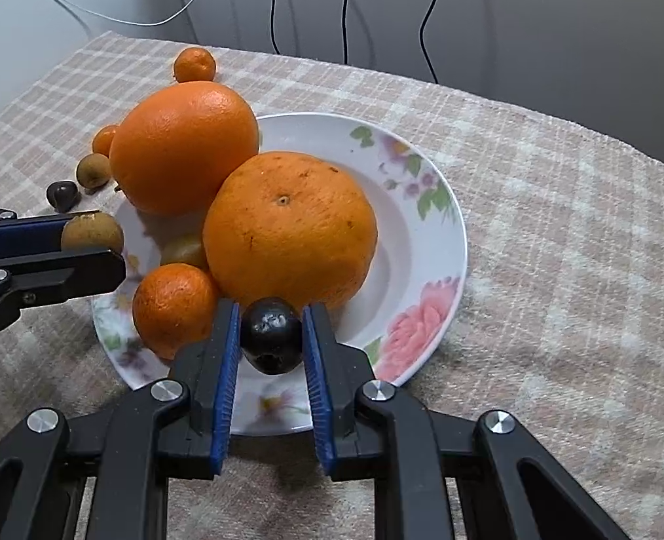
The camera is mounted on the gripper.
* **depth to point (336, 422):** 7.8 cm
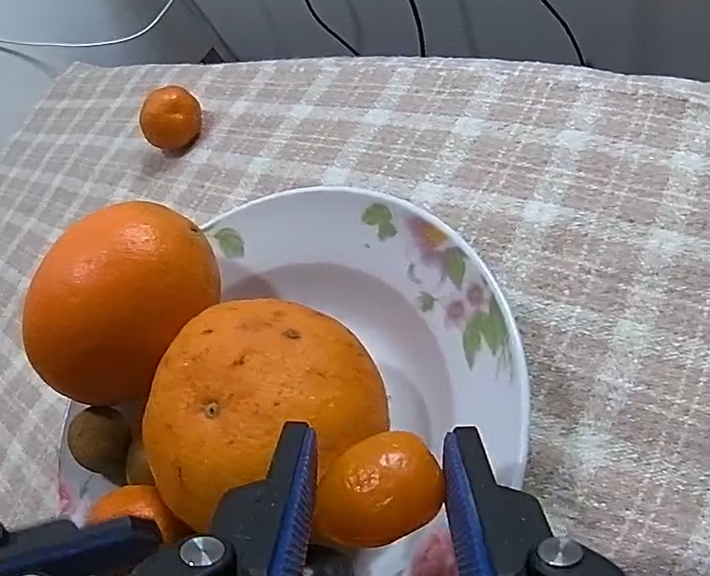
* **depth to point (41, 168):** 41.4 cm
